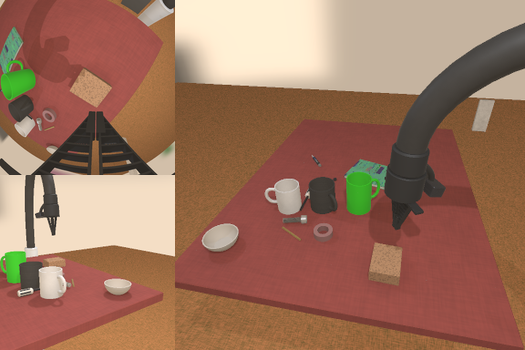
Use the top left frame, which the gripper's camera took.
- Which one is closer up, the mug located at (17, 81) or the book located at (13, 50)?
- The mug
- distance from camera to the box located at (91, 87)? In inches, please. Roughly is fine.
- About 8 in
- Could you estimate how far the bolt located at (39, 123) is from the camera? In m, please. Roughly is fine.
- About 0.29 m
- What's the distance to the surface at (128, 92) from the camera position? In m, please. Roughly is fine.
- About 0.24 m
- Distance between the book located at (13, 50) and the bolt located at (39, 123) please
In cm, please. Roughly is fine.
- About 33 cm
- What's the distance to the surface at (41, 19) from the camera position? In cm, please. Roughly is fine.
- About 19 cm
